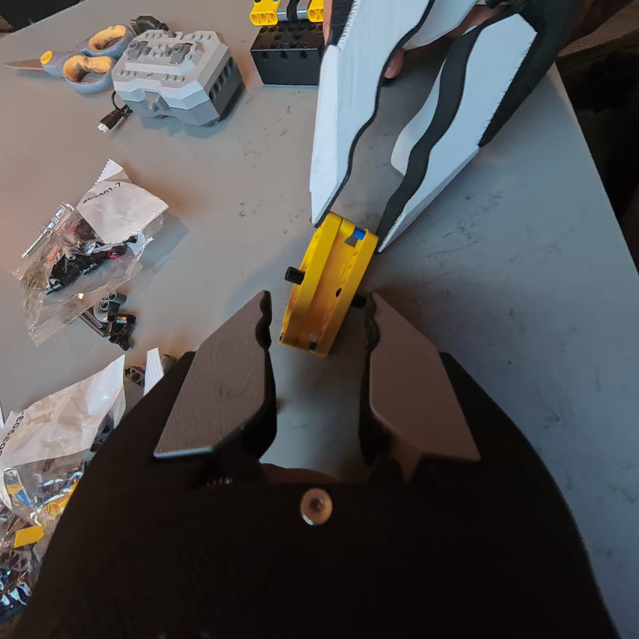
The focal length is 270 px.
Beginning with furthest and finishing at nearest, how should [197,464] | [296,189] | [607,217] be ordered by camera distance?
1. [296,189]
2. [607,217]
3. [197,464]

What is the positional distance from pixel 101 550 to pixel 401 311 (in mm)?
139

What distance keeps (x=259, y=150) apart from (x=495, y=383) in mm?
220

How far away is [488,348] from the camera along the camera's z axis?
0.438 ft

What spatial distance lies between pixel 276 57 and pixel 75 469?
290mm

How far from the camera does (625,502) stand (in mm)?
107

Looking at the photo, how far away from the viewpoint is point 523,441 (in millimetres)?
65

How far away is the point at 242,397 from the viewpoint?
76 mm

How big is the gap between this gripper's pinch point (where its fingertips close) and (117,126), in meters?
0.28

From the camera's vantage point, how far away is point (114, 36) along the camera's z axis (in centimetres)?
29.0

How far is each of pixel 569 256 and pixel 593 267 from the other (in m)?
0.01

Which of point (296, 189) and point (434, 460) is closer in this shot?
point (434, 460)

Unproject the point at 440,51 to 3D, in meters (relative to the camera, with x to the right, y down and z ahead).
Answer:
(0.085, -0.189, 0.189)

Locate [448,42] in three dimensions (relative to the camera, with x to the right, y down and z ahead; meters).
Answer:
(0.091, -0.196, 0.189)

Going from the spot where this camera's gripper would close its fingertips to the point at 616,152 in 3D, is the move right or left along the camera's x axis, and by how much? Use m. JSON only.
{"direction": "right", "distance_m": 0.255}

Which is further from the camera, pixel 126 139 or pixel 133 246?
pixel 126 139

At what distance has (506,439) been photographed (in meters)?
0.07

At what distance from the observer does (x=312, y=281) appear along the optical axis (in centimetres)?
13.4

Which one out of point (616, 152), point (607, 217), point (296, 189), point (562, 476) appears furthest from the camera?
point (616, 152)

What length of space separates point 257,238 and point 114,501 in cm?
16.0

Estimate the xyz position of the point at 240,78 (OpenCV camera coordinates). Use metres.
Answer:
(-0.064, -0.197, 0.219)

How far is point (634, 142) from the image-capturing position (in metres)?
0.23

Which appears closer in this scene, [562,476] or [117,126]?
[562,476]

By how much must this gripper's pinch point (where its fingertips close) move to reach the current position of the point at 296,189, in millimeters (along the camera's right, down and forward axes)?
(-16, -76, 35)

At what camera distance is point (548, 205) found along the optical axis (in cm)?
14.4

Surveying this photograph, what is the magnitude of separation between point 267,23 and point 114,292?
9.09 inches

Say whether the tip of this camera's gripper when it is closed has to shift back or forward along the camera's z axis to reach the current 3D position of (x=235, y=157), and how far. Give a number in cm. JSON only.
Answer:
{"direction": "forward", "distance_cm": 5.7}
